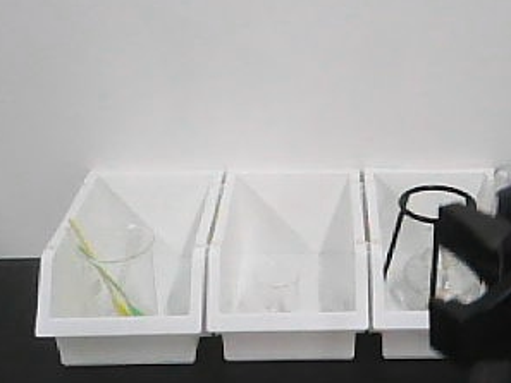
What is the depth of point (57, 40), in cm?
92.0
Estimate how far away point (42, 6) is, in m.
0.906
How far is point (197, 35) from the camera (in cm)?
91.8
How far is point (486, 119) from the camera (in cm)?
96.6
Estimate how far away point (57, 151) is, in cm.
97.2
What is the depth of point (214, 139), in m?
0.969
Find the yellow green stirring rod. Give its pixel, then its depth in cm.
(126, 306), 90.0 cm
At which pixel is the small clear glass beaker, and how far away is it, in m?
(276, 297), 0.923 m
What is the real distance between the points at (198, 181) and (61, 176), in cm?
16.2
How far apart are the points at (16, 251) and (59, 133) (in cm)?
16.9
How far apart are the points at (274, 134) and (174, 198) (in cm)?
13.8
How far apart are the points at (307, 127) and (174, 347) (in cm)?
29.2
